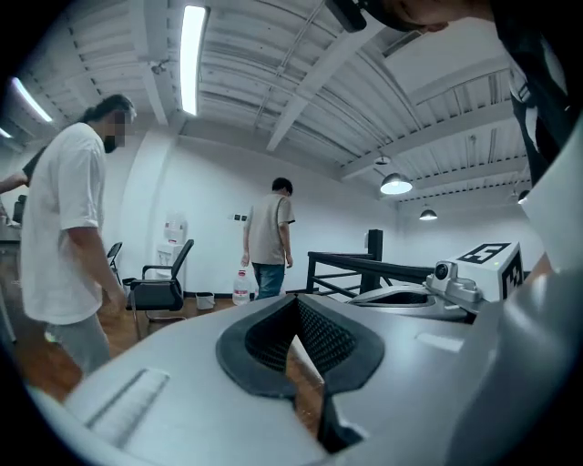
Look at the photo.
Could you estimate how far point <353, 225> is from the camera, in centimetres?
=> Around 311.6 centimetres.
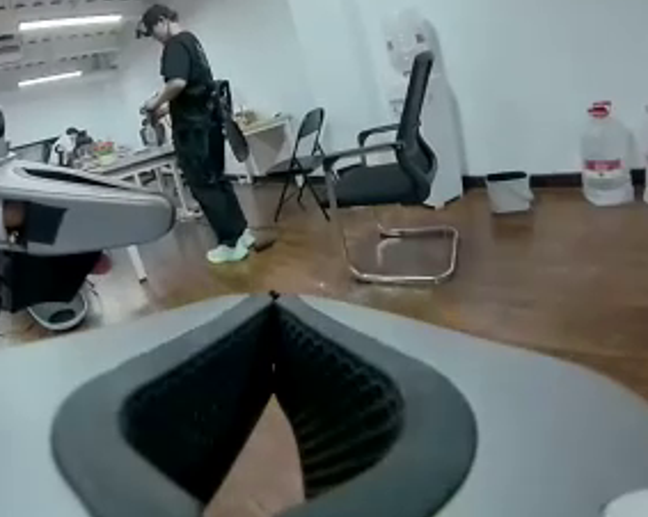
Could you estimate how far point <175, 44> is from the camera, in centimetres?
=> Around 143.3 centimetres.
